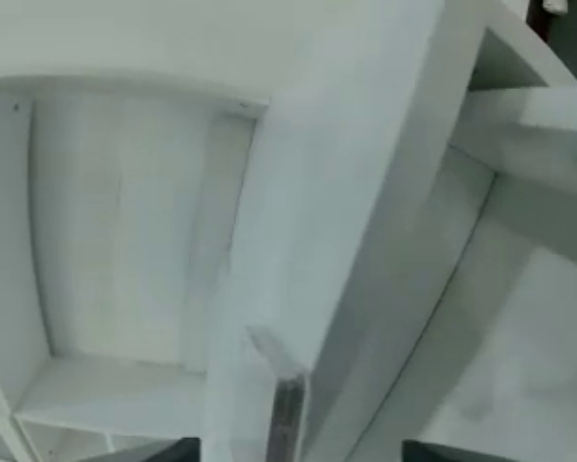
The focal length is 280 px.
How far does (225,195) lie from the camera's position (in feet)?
2.10

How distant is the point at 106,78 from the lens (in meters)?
0.38

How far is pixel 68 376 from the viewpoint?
1.966 ft

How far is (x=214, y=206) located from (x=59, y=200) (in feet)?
1.22

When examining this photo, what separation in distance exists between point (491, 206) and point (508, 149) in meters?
0.08

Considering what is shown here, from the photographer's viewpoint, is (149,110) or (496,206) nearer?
(496,206)

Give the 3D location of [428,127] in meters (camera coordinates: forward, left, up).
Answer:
(0.068, -0.034, 0.027)

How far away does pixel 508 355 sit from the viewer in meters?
0.13

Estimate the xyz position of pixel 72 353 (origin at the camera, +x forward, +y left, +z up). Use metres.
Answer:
(0.680, 0.654, -0.332)

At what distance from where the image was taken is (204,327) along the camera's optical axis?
0.72m

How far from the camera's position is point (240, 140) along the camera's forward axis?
61.5 cm

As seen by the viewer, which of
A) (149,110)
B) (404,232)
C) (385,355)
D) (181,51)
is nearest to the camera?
(404,232)

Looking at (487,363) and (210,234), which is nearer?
(487,363)

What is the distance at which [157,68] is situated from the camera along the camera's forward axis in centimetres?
36.2

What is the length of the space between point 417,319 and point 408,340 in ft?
0.07

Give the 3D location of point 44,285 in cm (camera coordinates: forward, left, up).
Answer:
(61.8, 65.0, -11.1)

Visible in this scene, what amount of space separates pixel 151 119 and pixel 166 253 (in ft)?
1.00

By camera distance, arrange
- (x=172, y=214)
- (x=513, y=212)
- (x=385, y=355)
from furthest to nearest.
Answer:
(x=172, y=214)
(x=385, y=355)
(x=513, y=212)

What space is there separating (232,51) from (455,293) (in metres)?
0.41

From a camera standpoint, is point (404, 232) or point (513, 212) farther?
point (513, 212)

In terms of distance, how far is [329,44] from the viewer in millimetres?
167

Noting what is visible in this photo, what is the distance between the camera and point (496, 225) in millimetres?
167

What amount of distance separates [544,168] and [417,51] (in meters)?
0.09
